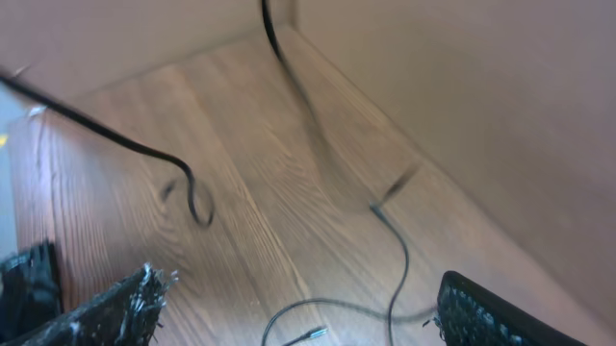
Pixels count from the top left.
Can you tell me which is farther away, the spot at pixel (130, 63) or the spot at pixel (407, 44)?

The spot at pixel (130, 63) is deeper.

Judging from the image, how far is the spot at pixel (189, 131) from the spot at pixel (139, 52)?

About 29.5 cm, straight-line.

Looking at this photo, what's the depth of the spot at pixel (182, 149)?

Estimated at 71.5 cm.

